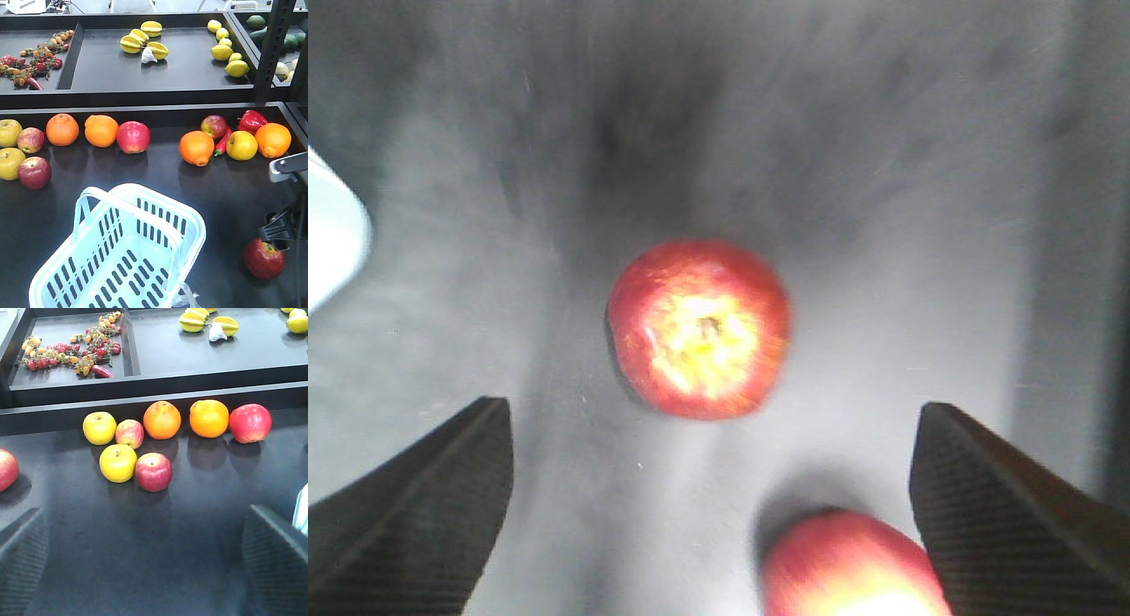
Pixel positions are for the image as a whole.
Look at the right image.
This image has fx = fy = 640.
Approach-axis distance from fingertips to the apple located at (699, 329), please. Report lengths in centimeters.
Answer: 10.2cm
